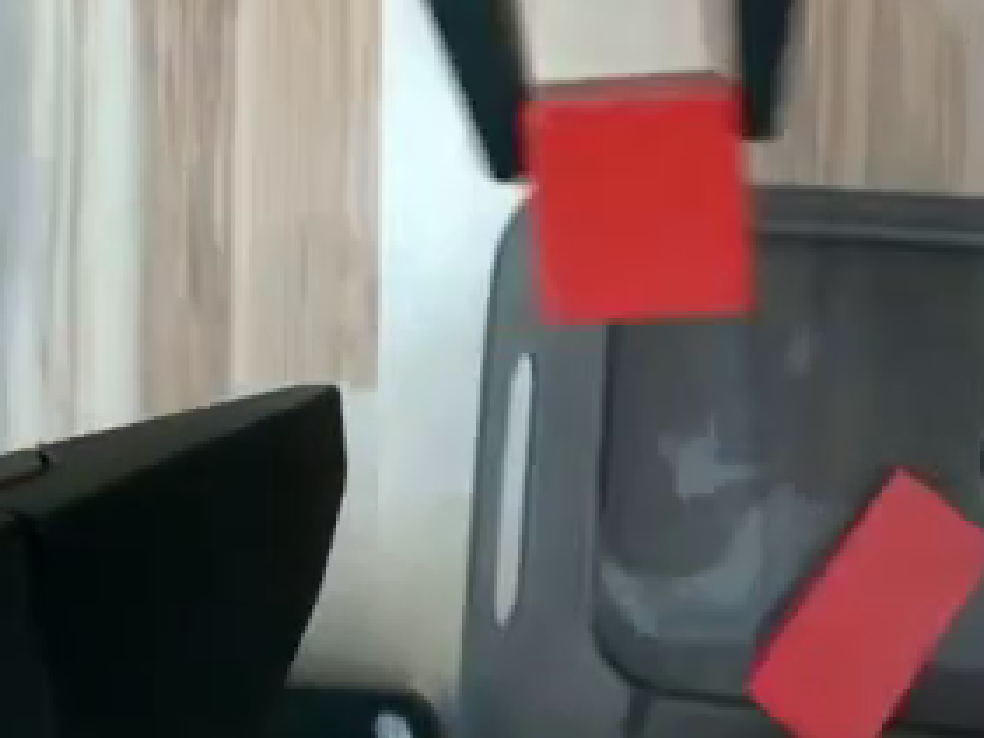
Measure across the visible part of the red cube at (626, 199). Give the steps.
True span ≈ 2.9 cm
Endpoints: (532, 206), (745, 192)
Apparent span = √((745 - 532)² + (206 - 192)²) = 213 px
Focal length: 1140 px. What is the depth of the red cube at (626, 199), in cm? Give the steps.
Depth = focal length · true span / apparent span = 1140 · 2.9 / 213 = 15.5 cm
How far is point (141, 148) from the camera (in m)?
0.325
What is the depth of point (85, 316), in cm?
32.6
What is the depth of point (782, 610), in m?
0.283
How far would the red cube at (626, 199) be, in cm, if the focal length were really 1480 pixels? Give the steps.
Depth = focal length · true span / apparent span = 1480 · 2.9 / 213 = 20.2 cm
